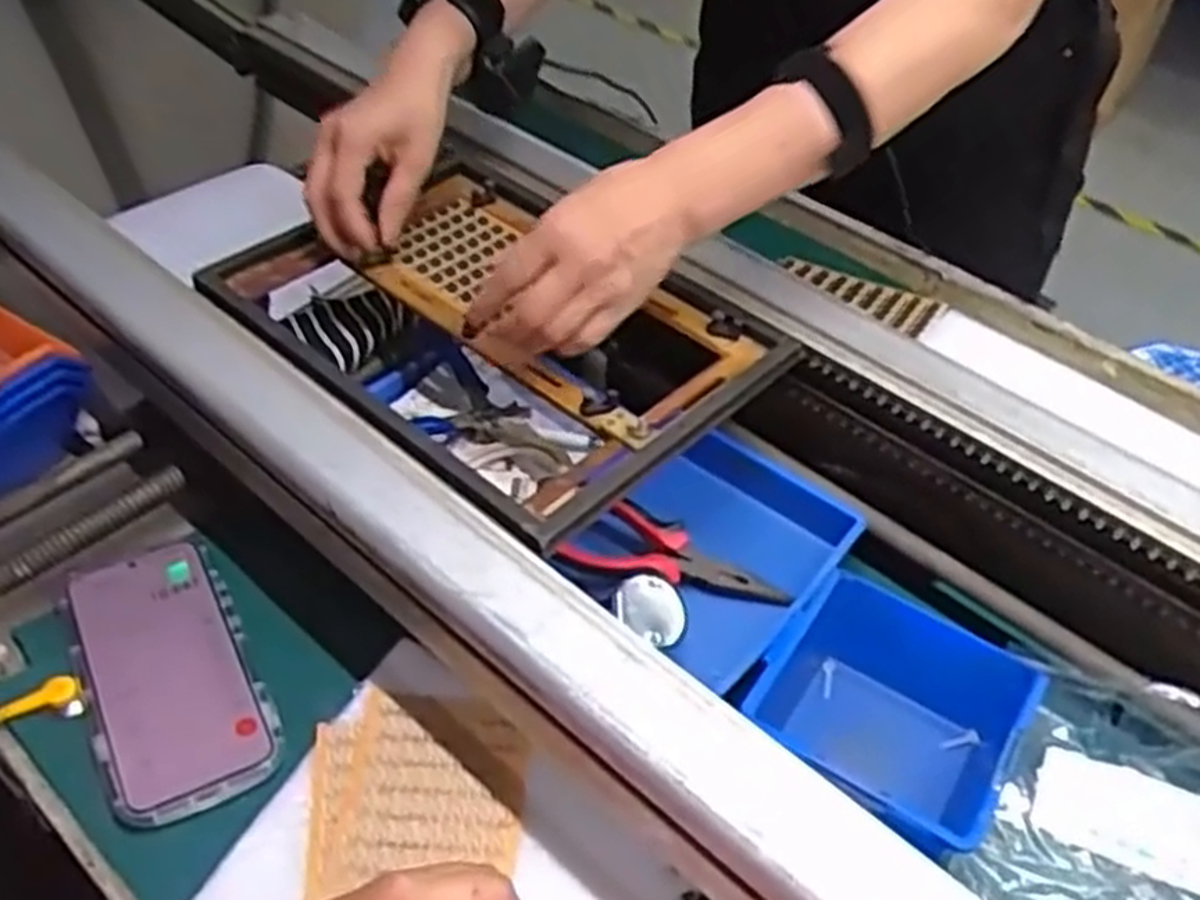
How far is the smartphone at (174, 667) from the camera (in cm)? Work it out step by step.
Edge pixels: (127, 559), (211, 808)
Physical size across the line of sight ≈ 13.9 cm
Size in pixels = √((211 − 127)² + (808 − 559)²) = 263 px
Focal length ≈ 1050 px
Distance from the camera = focal length × physical size / size in pixels = 1050 × 13.9 / 263 = 55.5 cm
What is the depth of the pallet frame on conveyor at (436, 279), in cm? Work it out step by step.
Edge pixels: (197, 275), (797, 360)
Physical size across the line of sight ≈ 36.0 cm
Size in pixels = √((797 − 197)² + (360 − 275)²) = 606 px
Distance from the camera = focal length × physical size / size in pixels = 1050 × 36.0 / 606 = 62.4 cm
